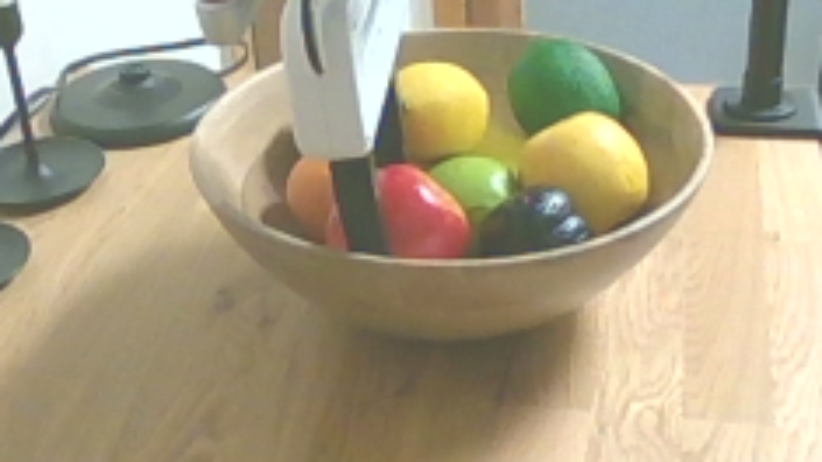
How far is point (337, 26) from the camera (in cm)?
63.1
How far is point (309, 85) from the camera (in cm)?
64.1
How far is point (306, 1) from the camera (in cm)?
61.7
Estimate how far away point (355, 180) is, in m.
0.709
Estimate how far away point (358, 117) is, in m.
0.644
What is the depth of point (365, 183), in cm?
71.0
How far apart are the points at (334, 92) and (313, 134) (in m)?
0.024
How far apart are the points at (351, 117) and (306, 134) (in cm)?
2.4
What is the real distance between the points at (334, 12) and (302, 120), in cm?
5.4
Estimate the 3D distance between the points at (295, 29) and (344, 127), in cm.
5.1
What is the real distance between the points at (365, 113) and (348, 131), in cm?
1.2
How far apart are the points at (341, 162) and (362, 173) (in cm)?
1.2
